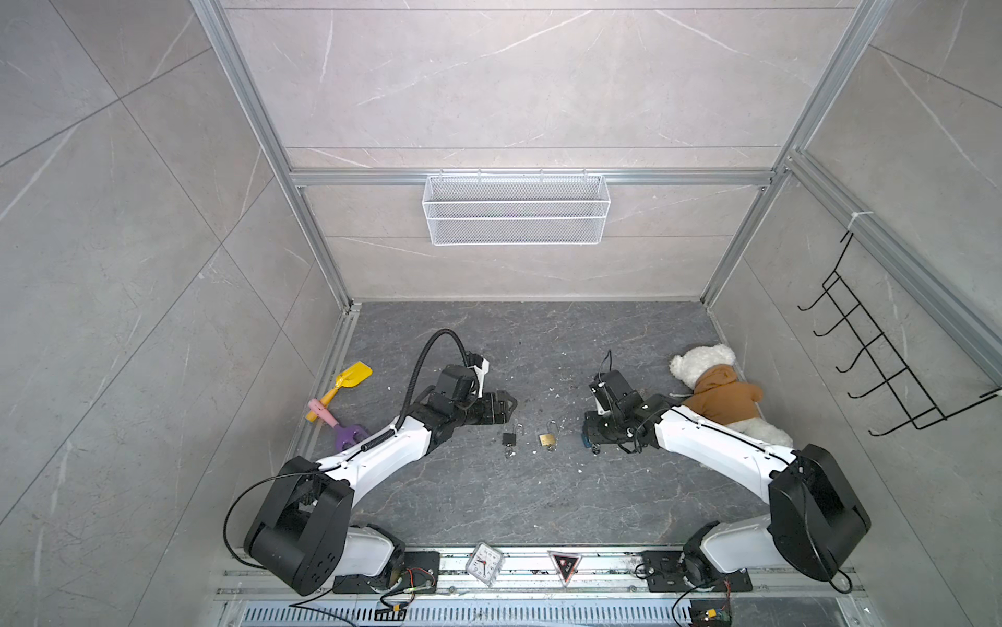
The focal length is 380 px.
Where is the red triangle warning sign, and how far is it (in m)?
(567, 562), 0.758 m
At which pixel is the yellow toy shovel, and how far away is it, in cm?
(360, 371), 105.5 cm
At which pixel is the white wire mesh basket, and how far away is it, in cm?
(455, 216), 95.6 cm
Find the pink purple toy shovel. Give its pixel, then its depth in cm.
(341, 433), 94.0 cm
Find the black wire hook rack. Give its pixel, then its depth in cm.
(879, 384), 66.5 cm
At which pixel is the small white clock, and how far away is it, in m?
(485, 562), 0.745 m
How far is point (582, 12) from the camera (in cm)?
70.4
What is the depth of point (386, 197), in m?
0.99
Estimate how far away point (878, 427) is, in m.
0.71
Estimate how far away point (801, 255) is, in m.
0.87
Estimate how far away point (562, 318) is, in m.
1.19
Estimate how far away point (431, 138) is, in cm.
87.5
